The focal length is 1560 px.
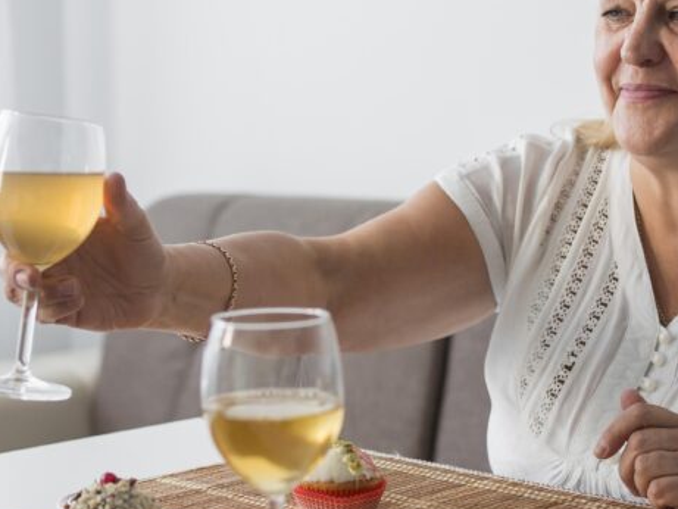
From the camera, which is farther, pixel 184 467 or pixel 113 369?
pixel 113 369

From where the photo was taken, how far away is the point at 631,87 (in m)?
1.75

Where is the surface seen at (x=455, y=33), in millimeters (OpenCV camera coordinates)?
(215, -409, 2881)

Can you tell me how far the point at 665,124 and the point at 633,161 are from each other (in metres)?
0.15

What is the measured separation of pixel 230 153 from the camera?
11.1ft

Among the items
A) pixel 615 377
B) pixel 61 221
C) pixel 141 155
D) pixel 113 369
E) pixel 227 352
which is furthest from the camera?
pixel 141 155

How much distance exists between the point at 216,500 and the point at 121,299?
0.28m

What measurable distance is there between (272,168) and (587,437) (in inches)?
65.0

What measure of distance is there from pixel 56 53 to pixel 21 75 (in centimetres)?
12

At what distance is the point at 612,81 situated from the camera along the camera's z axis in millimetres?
1794

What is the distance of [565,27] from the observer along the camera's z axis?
8.83ft

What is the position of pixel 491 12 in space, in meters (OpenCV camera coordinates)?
(0.28, -0.44, 2.82)

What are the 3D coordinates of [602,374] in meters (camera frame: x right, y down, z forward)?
(0.29, 0.13, 1.73)

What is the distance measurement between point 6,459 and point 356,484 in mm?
428

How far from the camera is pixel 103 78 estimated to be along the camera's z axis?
3673mm

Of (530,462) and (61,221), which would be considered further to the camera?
(530,462)

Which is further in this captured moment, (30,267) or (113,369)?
(113,369)

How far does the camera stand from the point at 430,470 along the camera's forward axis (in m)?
1.44

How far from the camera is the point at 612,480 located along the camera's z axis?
1.62 metres

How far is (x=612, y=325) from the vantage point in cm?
176

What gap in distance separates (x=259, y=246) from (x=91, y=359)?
154cm

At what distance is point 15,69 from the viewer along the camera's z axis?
3.50m

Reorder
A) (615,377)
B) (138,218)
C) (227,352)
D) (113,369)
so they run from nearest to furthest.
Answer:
(227,352) < (138,218) < (615,377) < (113,369)
